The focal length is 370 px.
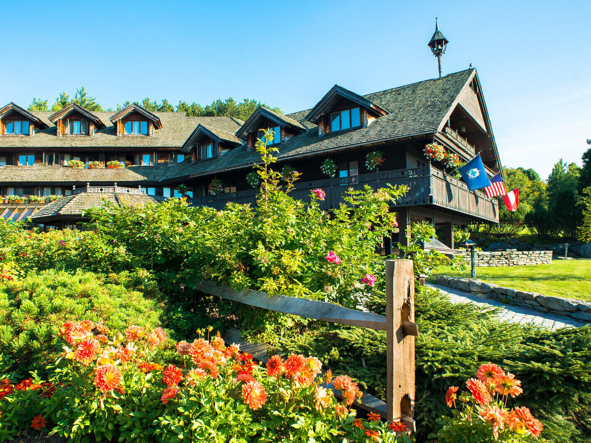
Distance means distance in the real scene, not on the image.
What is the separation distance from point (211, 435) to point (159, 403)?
0.63 metres

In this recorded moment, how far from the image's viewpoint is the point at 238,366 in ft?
8.16

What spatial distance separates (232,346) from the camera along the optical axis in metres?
2.58

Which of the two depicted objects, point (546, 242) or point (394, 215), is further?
point (546, 242)

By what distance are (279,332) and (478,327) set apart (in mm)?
2183

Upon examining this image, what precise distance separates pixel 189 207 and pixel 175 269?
141 cm

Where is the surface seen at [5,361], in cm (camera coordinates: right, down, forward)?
(-237, 114, 297)

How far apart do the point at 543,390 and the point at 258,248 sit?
8.98ft

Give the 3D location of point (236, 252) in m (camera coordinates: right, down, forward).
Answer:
(-0.67, 0.36, 4.19)

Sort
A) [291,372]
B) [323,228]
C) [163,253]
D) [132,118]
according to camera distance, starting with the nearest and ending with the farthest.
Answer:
[291,372], [323,228], [163,253], [132,118]

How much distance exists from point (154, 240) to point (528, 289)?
1006 centimetres

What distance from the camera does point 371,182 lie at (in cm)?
1624

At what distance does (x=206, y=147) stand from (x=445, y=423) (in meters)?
25.5

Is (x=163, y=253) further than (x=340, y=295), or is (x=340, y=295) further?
(x=163, y=253)

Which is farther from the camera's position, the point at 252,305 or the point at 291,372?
the point at 252,305

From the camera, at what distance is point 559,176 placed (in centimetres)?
5946

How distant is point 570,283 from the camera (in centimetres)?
1173

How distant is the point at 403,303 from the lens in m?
2.57

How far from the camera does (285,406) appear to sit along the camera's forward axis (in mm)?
2170

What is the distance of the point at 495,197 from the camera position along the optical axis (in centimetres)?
2590

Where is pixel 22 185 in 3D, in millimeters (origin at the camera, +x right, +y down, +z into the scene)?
(-20918, -2785, 27961)

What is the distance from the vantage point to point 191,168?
25.0 metres

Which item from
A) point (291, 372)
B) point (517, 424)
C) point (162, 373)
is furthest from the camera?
point (162, 373)
